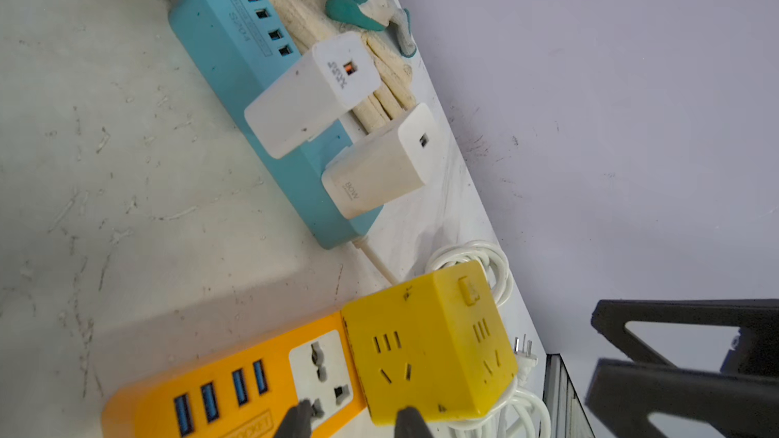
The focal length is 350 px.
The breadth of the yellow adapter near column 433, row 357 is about 80 mm.
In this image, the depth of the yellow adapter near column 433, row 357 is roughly 153 mm.
